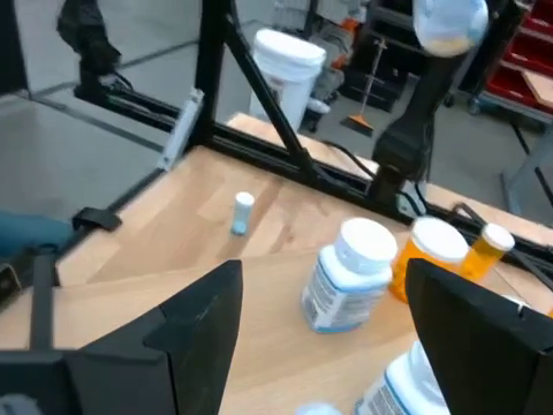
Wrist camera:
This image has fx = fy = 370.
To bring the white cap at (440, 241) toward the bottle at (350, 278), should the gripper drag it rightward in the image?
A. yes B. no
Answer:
B.
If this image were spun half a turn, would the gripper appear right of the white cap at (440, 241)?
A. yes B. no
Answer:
A.
